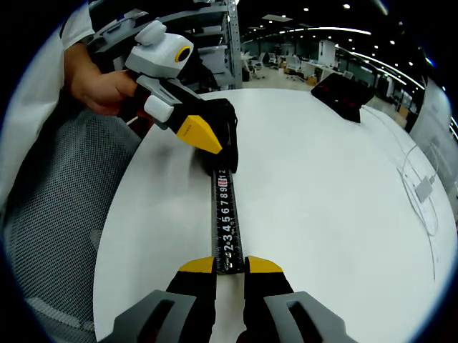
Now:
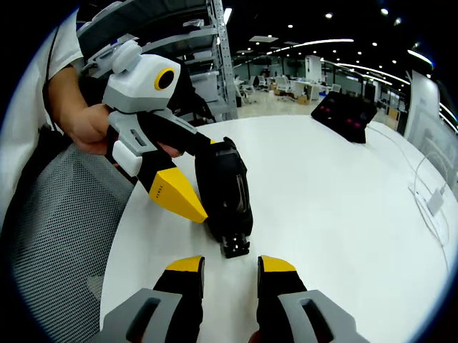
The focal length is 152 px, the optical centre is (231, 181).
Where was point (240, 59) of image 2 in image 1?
[252, 35]
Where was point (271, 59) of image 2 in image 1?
[284, 38]
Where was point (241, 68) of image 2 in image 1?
[251, 44]
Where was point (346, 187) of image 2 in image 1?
[328, 148]
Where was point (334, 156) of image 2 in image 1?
[322, 125]
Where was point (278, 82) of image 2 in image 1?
[289, 61]
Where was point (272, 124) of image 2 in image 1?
[271, 95]
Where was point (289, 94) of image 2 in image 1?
[299, 74]
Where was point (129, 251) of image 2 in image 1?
[134, 185]
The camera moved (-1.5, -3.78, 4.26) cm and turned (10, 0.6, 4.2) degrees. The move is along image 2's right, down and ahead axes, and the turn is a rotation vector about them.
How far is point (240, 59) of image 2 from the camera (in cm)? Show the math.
Same point in image 1: (252, 35)
Lens distortion: too large to triangulate
Depth by eye ≈ 414.7 cm
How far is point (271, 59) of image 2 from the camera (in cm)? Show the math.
Same point in image 1: (284, 38)
Lens distortion: too large to triangulate
Depth by eye ≈ 410.0 cm
